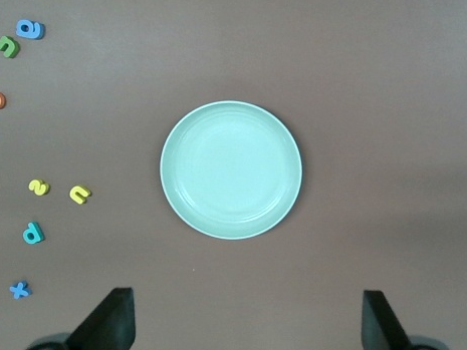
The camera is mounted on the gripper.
(1) What does the blue plate measure across (inches)? Leave out the unit.
Solution: 7.8
